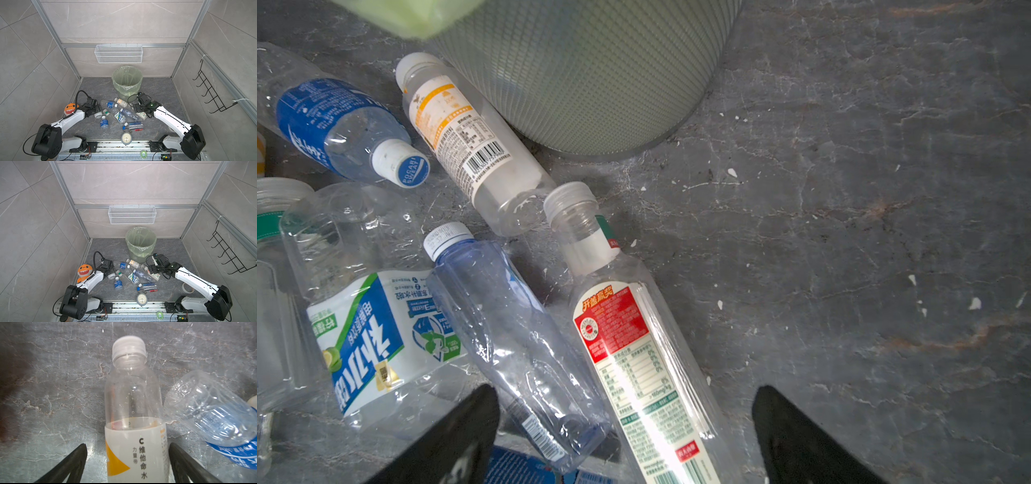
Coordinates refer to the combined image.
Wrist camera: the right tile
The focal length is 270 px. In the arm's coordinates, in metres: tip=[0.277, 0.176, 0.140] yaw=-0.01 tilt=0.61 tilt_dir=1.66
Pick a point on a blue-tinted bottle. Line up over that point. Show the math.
Blue-tinted bottle: at (512, 318)
Where the gripper would land: (631, 349)
Error right in the picture ≈ -0.082 m
Error up in the picture ≈ 0.014 m
Picture right, in the arm's axes = (cos(yaw), sin(yaw)) = (cos(-0.01), sin(-0.01)) = (1.000, -0.010)
Picture up, in the arm's axes = (-sin(yaw), cos(yaw)) = (0.010, 1.000)
Move = error right · picture right + error up · picture up = -0.082 · (1.000, -0.010) + 0.014 · (0.010, 1.000) = (-0.082, 0.015) m
Target = tip + move = (0.277, 0.176) + (-0.082, 0.015) = (0.195, 0.191) m
Length of the move = √((-0.082)² + 0.015²) = 0.083 m
Lined up before the move (within 0.02 m)? 0.083 ≥ 0.02, so no
